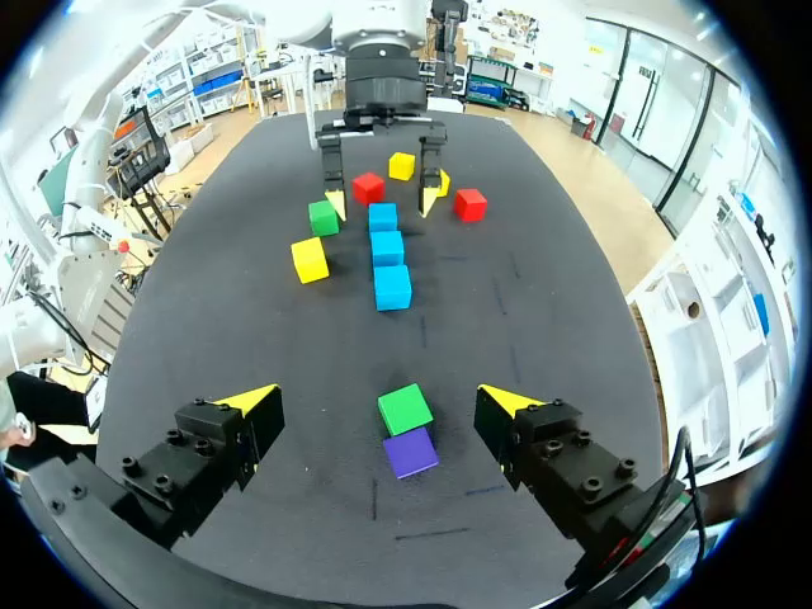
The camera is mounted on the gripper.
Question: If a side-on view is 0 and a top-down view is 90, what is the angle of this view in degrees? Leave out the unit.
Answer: 59

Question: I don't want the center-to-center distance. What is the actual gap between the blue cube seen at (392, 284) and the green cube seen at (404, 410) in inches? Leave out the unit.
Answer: 3.1

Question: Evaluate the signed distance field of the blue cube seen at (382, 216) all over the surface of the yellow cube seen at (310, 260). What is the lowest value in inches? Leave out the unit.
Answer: 2.2

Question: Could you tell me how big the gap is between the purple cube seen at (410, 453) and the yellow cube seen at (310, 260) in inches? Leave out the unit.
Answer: 6.5

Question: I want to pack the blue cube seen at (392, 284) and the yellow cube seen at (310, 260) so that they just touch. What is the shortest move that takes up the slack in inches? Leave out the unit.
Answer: 1.9

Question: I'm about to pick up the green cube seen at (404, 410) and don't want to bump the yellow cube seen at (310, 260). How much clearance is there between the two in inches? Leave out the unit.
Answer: 5.4

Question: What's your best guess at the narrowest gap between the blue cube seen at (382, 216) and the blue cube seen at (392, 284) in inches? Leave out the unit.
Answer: 2.3

